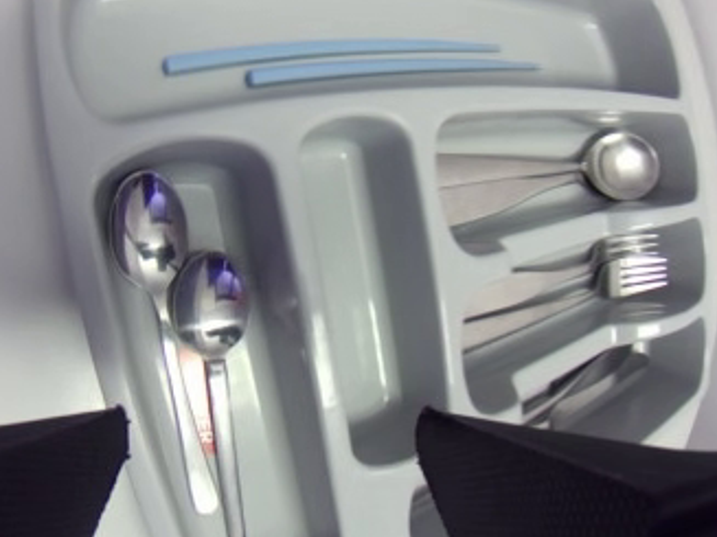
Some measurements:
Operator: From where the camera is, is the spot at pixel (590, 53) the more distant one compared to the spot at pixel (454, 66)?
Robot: yes
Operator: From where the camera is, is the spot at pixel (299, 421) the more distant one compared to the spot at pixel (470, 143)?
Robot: no
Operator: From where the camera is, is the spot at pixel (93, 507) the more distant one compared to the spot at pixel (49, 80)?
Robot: no
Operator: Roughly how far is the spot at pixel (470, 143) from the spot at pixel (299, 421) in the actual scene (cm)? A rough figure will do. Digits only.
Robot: 15
